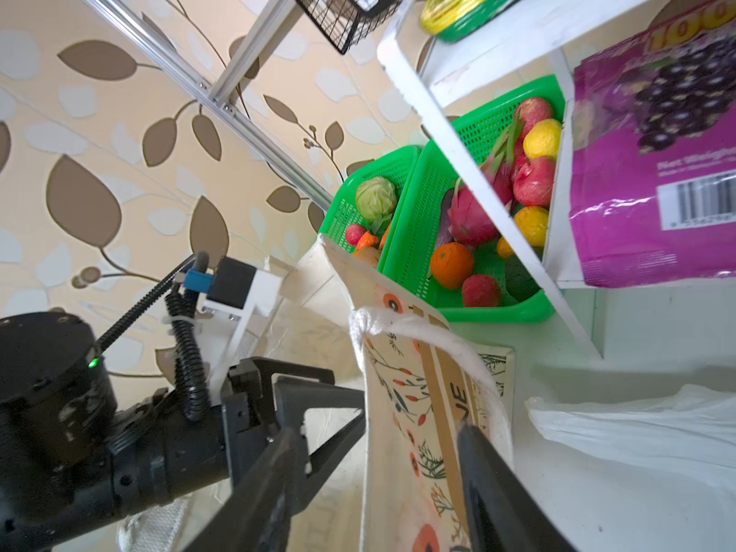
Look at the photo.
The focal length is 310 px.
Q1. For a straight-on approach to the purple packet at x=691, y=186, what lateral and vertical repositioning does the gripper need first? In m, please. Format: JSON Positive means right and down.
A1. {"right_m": 0.146, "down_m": -0.055}

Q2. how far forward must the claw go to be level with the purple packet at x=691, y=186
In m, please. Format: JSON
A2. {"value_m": 0.080}

